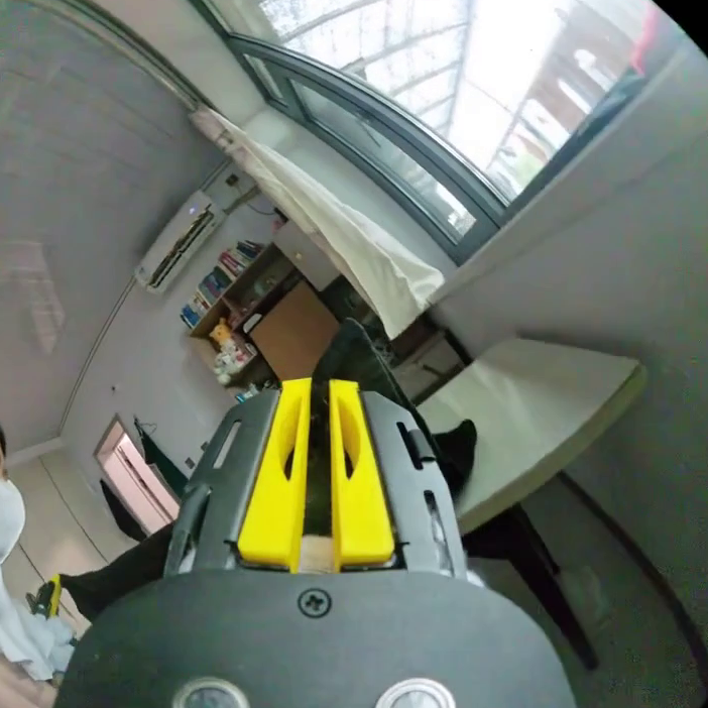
### Distance, pixel 172,191 to pixel 434,348, in meters? Return JSON.
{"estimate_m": 2.43}

### What is the range offset of pixel 112,284 behind pixel 434,348, in meters? Return JSON.
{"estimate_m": 0.54}

### I'd like the distance from the camera to pixel 178,225. Measure in meters. Return JSON.
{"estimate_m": 1.91}

### the depth at pixel 172,191, in meters? Return JSON.
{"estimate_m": 1.93}

### Does pixel 146,308 or pixel 343,212 sit farther from the camera? Return JSON.
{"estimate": "pixel 146,308"}

### How far does pixel 200,212 lie from the point of view of this shot, in meters? Return JSON.
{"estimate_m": 1.89}

### how far pixel 200,212 from pixel 343,212
Measure in meters. Return JSON.
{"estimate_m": 1.29}

### How far apart are pixel 146,308 and pixel 178,225 in real space, point to point, in meters? Return JSON.
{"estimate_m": 0.85}

